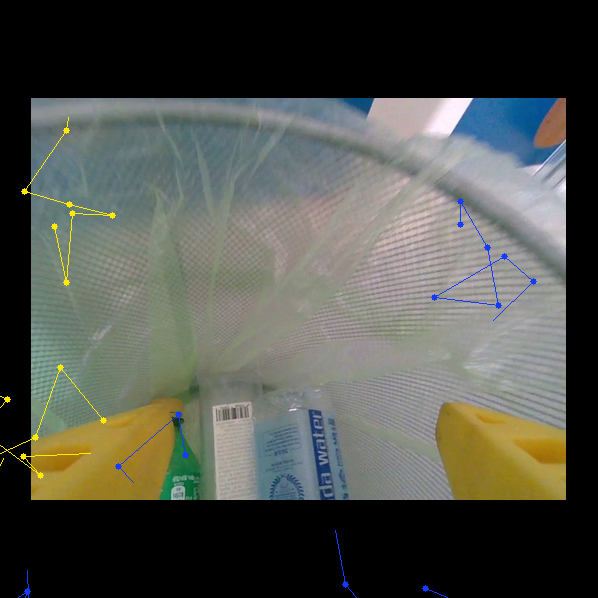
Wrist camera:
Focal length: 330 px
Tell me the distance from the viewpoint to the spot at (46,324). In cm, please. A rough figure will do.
14 centimeters.
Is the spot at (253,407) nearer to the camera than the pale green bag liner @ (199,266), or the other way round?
The pale green bag liner @ (199,266).
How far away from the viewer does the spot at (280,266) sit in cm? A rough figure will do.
18 centimeters.
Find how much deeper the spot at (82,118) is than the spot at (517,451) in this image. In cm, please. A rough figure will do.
4 centimeters.
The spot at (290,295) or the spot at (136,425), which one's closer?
The spot at (136,425).
